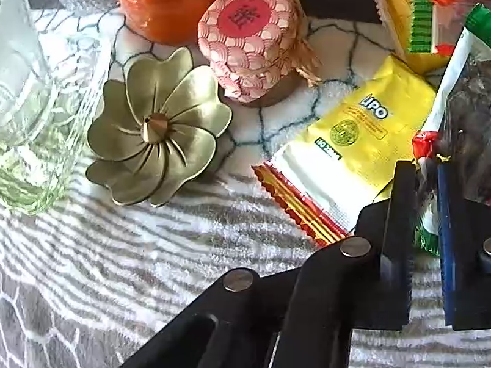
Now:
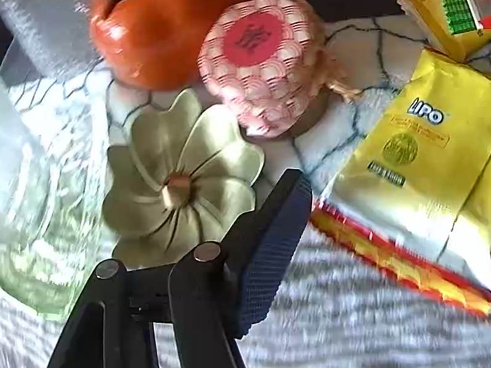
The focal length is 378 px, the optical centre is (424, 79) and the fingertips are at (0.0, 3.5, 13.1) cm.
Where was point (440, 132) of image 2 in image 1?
[380, 126]
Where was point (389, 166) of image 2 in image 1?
[332, 144]
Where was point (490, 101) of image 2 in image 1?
[431, 110]
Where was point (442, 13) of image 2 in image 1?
[409, 32]
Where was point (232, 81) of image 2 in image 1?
[219, 47]
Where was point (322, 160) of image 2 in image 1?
[279, 131]
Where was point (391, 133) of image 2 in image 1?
[341, 118]
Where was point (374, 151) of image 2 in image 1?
[323, 129]
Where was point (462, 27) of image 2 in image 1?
[420, 48]
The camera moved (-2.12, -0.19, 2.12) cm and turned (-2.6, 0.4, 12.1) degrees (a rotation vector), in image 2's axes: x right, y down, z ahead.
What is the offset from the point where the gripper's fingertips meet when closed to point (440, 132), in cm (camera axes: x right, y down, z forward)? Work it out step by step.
In image 1: (380, 126)
Lens distortion: small
Corrected for the turn = (380, 126) rotated by (2.6, -0.4, -12.1) degrees = (387, 117)
Disparity in x = 387 - 440 = -53 px
Pixels from centre = 387 - 424 = -37 px
Depth = (focal length * move right - pixels from centre * move ahead) / disparity = (378 * (-2.12) - (-37) * 2.12) / (-53) = (-801.36 - (-78.44)) / (-53) = -722.92 / (-53) = 13.6 cm
Right of the camera = (x - centre x) * depth / focal length = (440 - 424) * 13.6 / 378 = 0.6 cm
Down from the camera = (y - centre y) * depth / focal length = (132 - 79) * 13.6 / 378 = 1.9 cm
Offset = (right, down, depth) - fingertips = (0.6, 1.9, 13.6) - (0.0, 3.5, 13.1) = (0.6, -1.6, 0.5) cm
Between the fingers? maybe
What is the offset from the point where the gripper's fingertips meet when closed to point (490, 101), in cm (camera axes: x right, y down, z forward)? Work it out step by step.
In image 1: (431, 110)
Lens distortion: small
Corrected for the turn = (431, 110) rotated by (2.6, -0.4, -12.1) degrees = (433, 91)
Disparity in x = 433 - 490 = -57 px
Pixels from centre = 433 - 424 = 9 px
Depth = (focal length * move right - pixels from centre * move ahead) / disparity = (378 * (-2.12) - 9 * 2.12) / (-57) = (-801.36 - 19.08) / (-57) = -820.44 / (-57) = 14.4 cm
Right of the camera = (x - centre x) * depth / focal length = (490 - 424) * 14.4 / 378 = 2.5 cm
Down from the camera = (y - centre y) * depth / focal length = (101 - 79) * 14.4 / 378 = 0.8 cm
Offset = (right, down, depth) - fingertips = (2.5, 0.8, 14.4) - (0.0, 3.5, 13.1) = (2.5, -2.7, 1.3) cm
Between the fingers? no
